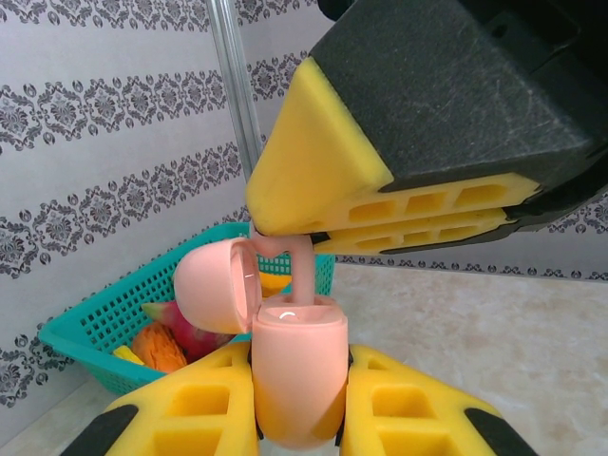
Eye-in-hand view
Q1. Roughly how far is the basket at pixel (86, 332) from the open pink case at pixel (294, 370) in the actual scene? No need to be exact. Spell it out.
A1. forty-nine centimetres

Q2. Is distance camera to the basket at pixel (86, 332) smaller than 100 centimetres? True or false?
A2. true

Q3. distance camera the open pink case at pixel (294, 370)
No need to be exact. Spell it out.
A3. seven centimetres

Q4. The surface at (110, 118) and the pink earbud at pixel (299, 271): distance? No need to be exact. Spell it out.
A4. fifty-three centimetres

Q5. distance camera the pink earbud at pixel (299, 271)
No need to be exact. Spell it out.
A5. nine centimetres

